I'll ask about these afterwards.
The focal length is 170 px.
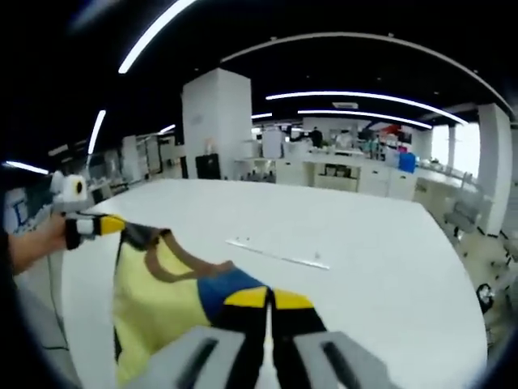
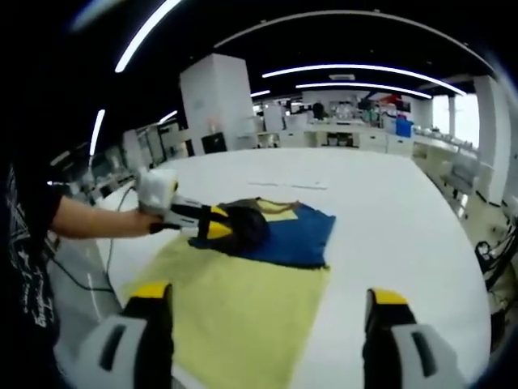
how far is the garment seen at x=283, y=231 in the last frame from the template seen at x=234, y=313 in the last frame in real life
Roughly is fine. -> They're about 20 cm apart.
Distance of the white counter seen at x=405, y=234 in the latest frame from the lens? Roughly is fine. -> Its depth is about 28 cm.
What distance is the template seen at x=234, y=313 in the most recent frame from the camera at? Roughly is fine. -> Roughly 21 cm from the viewpoint.
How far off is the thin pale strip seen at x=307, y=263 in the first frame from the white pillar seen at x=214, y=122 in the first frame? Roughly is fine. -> Roughly 282 cm in a straight line.
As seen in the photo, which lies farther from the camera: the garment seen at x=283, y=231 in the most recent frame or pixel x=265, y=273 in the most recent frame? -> It's the garment seen at x=283, y=231 in the most recent frame.
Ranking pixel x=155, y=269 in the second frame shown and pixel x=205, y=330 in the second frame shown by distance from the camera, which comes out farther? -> It's pixel x=155, y=269 in the second frame shown.
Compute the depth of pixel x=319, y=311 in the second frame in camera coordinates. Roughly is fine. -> Roughly 20 cm from the viewpoint.
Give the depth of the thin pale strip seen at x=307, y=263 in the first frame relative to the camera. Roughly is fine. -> Maybe 37 cm.
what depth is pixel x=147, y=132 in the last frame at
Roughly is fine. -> It's 445 cm away.
